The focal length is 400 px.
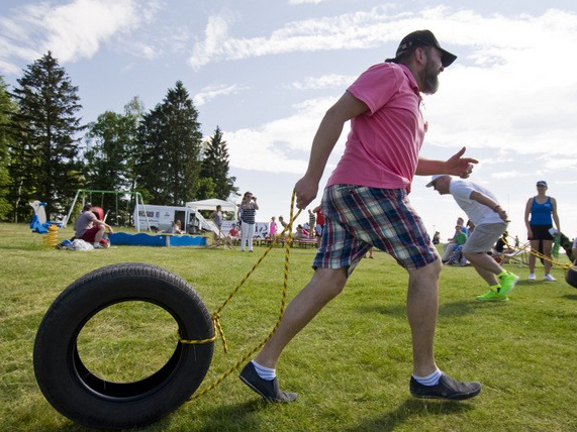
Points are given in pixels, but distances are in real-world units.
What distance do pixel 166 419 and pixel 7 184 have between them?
180 feet

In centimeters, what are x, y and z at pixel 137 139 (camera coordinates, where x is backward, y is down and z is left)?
(-5311, -976, 1933)

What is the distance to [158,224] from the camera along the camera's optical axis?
114 ft

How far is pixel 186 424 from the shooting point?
79.6 inches

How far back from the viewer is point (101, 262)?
781 cm

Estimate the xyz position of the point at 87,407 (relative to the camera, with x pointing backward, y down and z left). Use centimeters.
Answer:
(-189, 90, 94)

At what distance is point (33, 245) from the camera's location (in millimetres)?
11629

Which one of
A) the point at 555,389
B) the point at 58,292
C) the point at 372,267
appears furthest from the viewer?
the point at 372,267

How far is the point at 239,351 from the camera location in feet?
10.6

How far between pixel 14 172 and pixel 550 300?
5307 cm

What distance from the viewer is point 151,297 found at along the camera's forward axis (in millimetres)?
2066

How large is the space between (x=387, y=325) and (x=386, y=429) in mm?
2020

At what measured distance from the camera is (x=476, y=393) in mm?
2266

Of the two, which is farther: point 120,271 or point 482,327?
point 482,327

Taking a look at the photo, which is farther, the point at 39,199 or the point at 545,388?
the point at 39,199

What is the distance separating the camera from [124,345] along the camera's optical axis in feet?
10.6

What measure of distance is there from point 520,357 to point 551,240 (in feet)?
23.0

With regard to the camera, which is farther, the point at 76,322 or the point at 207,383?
the point at 207,383

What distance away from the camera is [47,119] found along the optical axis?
46774 mm

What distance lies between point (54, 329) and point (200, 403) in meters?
0.90

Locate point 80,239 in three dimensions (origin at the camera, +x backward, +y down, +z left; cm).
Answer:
(-1222, 73, 618)

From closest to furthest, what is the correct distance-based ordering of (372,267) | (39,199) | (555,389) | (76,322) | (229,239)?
(76,322), (555,389), (372,267), (229,239), (39,199)

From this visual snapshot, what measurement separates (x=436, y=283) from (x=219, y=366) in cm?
164
